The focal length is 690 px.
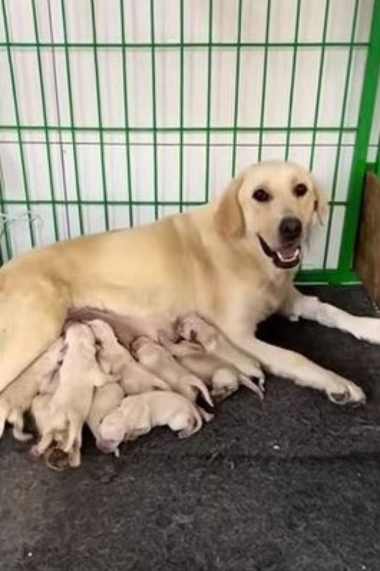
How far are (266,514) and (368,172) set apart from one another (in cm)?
111

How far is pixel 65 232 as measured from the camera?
86.4 inches

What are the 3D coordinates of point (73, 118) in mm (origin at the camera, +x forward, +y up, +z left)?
(2021, 485, 339)

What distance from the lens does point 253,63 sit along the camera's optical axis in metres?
1.95

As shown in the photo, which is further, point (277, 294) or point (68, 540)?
point (277, 294)

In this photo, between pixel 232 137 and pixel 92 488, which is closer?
pixel 92 488

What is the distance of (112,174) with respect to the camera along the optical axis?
83.3 inches

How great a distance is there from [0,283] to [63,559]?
0.72 metres

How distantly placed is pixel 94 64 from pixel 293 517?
1.31 meters

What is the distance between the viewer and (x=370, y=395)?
170 cm

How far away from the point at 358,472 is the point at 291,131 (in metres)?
1.03

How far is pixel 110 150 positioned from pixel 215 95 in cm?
35

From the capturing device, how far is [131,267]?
181 cm

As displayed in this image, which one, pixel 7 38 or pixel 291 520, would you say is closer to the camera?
pixel 291 520

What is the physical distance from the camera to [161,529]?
1350mm

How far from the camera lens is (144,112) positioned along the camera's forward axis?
2.02 m

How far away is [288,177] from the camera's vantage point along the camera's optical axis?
1682 millimetres

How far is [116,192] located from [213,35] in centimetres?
54

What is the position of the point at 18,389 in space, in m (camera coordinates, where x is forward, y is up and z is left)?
(1.58, -0.24, 0.39)

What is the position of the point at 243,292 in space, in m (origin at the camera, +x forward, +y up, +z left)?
(1.79, -0.02, -0.14)

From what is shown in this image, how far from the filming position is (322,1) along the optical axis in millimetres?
1877
